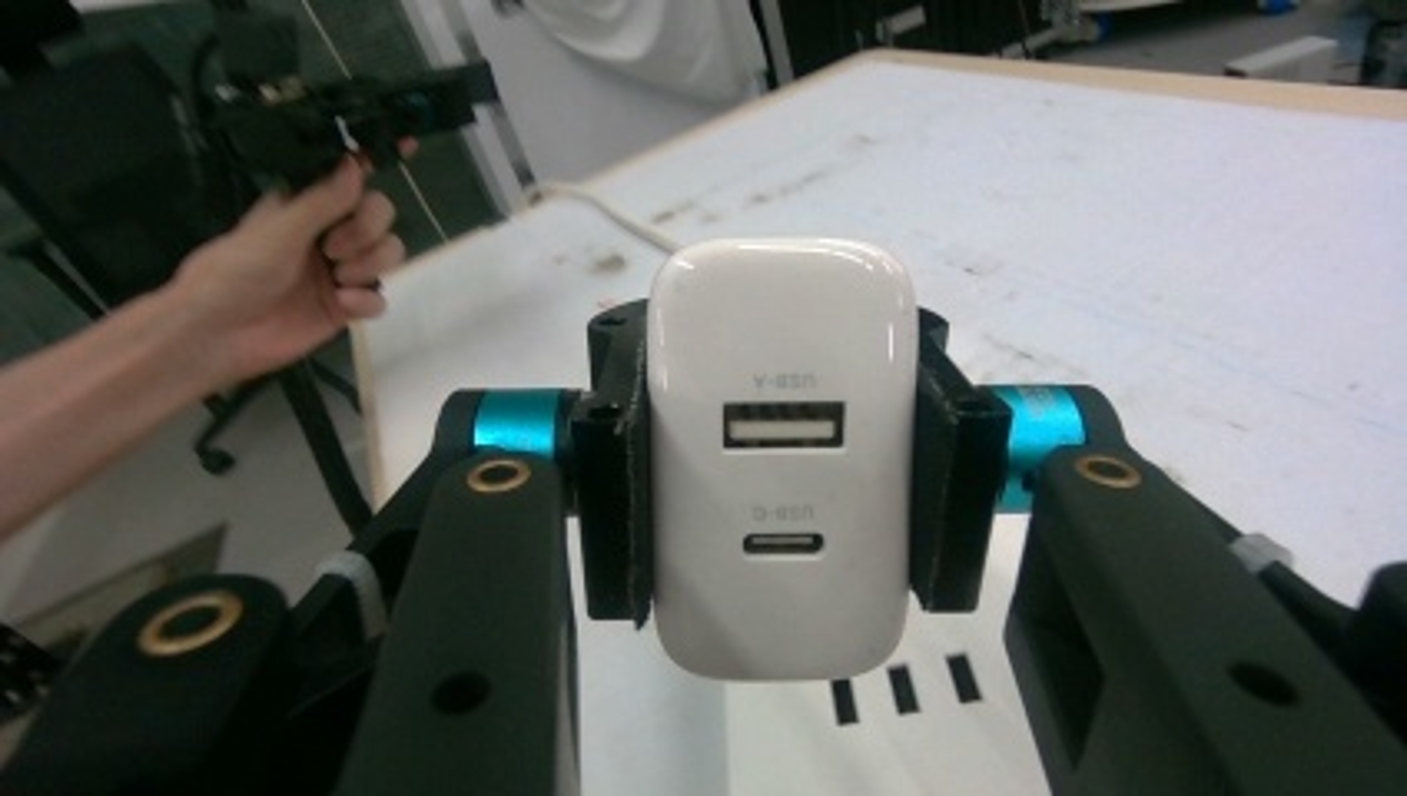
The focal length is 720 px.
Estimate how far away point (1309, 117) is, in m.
0.37
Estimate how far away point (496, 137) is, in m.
1.81
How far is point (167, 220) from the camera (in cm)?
181.2
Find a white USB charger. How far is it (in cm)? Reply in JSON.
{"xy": [784, 456], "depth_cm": 9.2}
